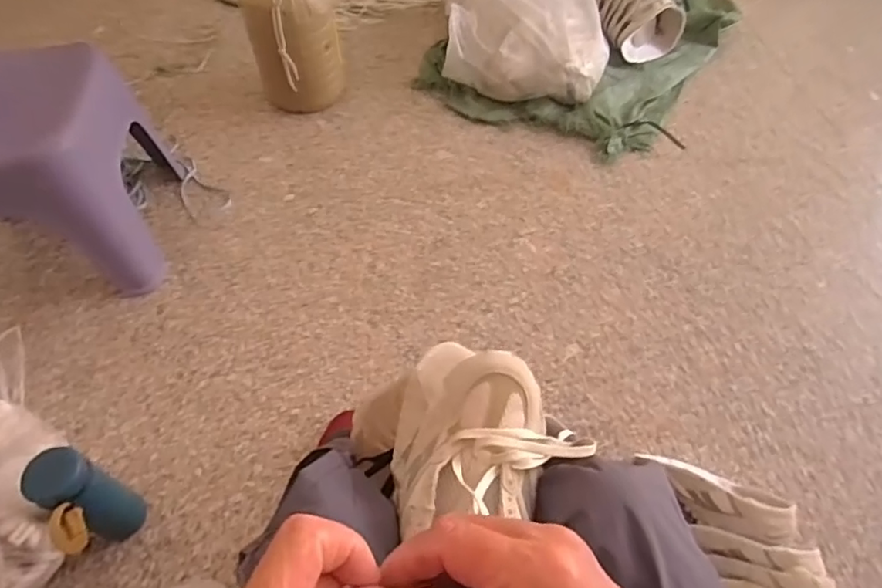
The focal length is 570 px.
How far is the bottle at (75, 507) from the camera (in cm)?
73.9
